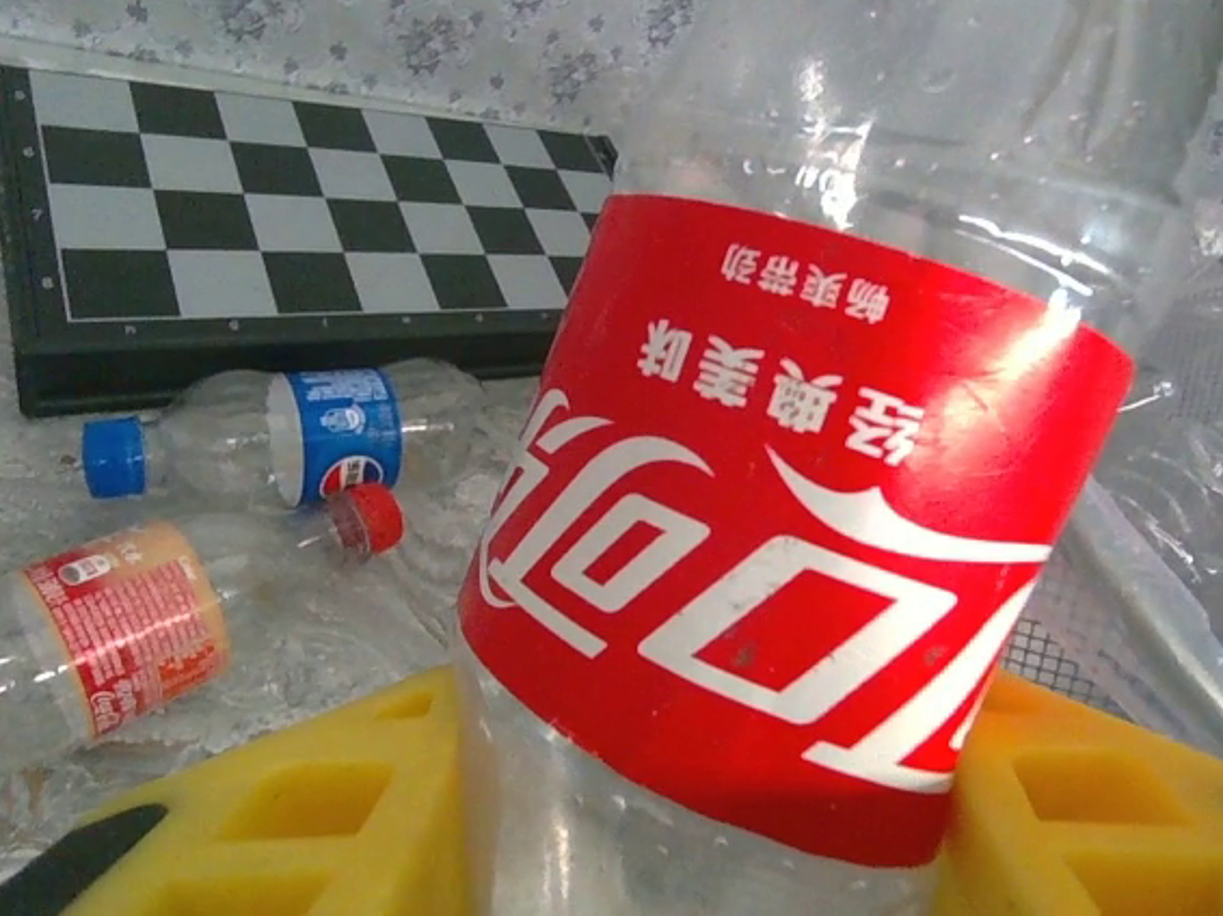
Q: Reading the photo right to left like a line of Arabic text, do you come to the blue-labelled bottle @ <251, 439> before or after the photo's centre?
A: after
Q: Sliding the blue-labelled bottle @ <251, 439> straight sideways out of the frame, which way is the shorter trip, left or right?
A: left
